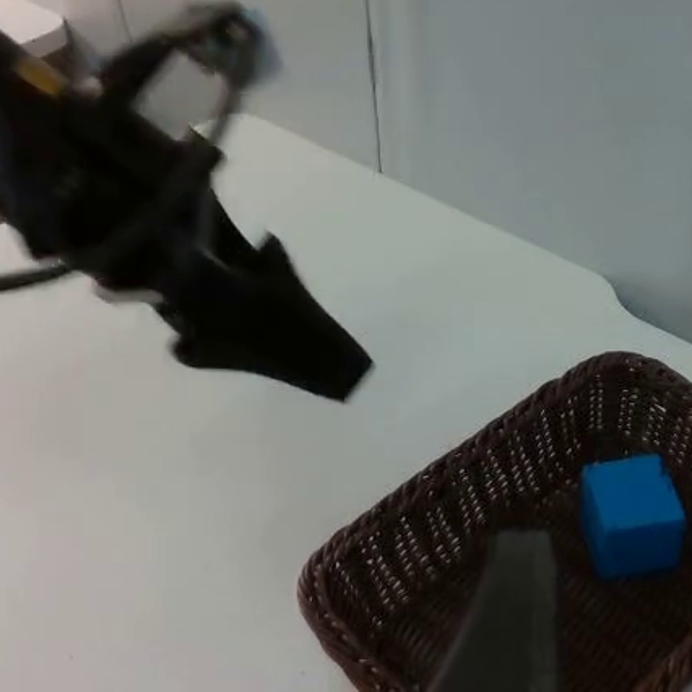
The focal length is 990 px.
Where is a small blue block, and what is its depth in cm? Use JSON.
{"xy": [631, 509], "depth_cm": 58.4}
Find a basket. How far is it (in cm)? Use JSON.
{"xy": [385, 590], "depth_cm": 59.1}
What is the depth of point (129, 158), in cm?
36.5
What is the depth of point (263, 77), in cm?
102.0
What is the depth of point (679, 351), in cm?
79.7
